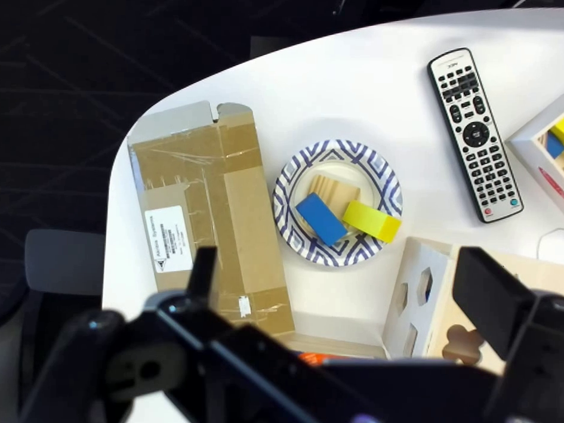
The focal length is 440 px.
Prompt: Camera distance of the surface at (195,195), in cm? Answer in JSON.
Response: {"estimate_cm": 49.9}

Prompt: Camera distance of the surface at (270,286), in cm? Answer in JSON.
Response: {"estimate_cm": 49.5}

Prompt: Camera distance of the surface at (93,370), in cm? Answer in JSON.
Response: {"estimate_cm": 8.7}

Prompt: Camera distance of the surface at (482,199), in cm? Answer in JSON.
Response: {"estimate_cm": 54.0}

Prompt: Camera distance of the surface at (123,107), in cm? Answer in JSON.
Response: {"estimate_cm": 133.9}

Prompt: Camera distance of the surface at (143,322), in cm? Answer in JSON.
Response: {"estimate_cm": 11.3}

